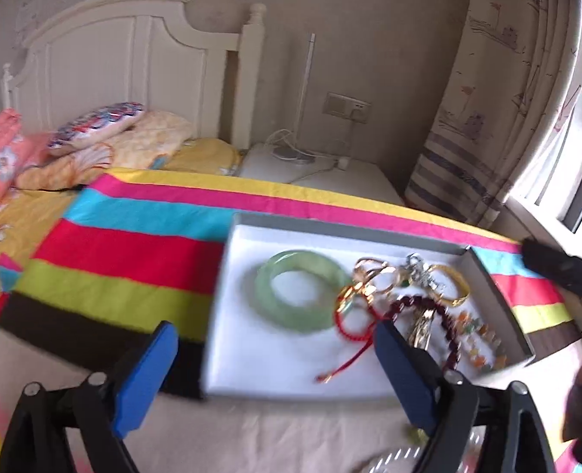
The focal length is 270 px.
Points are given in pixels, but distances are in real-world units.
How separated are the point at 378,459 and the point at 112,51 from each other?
1.318 m

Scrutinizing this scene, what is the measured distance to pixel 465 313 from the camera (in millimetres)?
209

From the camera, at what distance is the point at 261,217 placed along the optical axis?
9.86 inches

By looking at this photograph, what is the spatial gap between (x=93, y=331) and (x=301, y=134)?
97.1 cm

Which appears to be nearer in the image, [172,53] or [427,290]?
[427,290]

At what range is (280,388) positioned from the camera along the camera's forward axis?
148mm

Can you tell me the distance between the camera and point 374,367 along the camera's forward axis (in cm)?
17.0

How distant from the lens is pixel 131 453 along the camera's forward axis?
0.298ft

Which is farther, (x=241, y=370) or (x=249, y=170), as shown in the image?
(x=249, y=170)

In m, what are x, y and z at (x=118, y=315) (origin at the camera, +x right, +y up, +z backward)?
(-0.131, -0.059, -0.164)

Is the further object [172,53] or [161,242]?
[172,53]

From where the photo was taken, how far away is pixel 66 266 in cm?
18.4

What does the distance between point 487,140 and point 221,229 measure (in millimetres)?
800

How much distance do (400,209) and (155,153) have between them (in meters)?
0.673

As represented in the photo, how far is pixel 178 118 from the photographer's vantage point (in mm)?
868

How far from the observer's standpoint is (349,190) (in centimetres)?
76.4

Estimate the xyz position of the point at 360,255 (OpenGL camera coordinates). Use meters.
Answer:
(0.073, -0.020, -0.273)

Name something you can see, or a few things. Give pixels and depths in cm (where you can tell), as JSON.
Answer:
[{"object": "green bangle", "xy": [298, 290]}, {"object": "pearl strand", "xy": [385, 467]}, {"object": "tray", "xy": [242, 356], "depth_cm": 16.1}]
